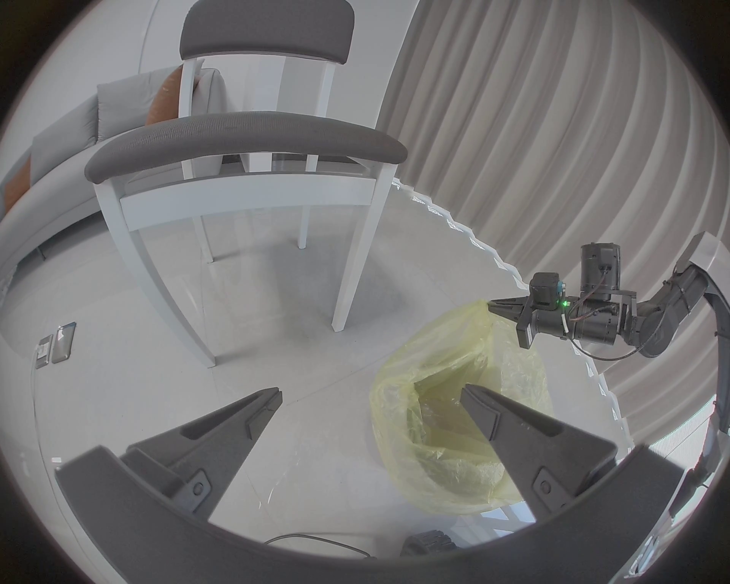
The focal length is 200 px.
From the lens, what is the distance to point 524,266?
41.29 inches

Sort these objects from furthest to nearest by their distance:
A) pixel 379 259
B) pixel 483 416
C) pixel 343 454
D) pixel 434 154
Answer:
pixel 434 154 → pixel 379 259 → pixel 343 454 → pixel 483 416

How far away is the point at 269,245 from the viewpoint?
0.693m

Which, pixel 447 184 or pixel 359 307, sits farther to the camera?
pixel 447 184

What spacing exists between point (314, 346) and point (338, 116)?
6.290 ft

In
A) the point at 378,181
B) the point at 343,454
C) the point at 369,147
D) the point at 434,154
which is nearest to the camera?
the point at 369,147

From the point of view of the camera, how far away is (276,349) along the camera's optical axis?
0.451 m

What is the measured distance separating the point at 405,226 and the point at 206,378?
1109 mm

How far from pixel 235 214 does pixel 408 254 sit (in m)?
0.826

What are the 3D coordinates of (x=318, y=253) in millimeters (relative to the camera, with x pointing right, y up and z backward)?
(-176, 149, -732)

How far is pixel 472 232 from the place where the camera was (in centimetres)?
130.0

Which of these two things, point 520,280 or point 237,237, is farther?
point 520,280

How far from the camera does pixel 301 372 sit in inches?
17.03

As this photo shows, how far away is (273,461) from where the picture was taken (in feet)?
0.947

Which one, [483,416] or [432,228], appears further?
[432,228]

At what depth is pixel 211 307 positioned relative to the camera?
467mm

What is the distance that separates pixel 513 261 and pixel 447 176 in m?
0.771

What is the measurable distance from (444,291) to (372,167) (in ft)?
2.090

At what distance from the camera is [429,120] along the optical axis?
47.31 inches

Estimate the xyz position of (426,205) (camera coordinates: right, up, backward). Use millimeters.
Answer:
(492, 707, -1485)

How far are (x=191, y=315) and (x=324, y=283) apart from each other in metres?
0.413

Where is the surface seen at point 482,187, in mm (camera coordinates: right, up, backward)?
(787, 710, -1111)

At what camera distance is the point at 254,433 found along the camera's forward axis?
0.070 m
